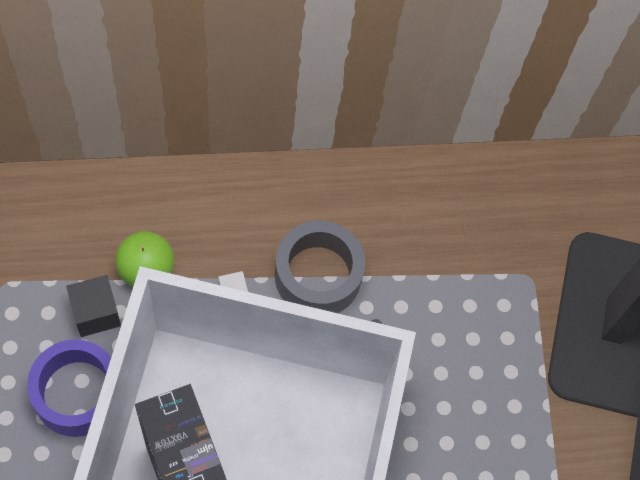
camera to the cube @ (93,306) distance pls 1.4 m.
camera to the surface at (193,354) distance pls 1.4 m.
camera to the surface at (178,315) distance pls 1.4 m.
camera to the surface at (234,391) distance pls 1.4 m.
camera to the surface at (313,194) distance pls 1.5 m.
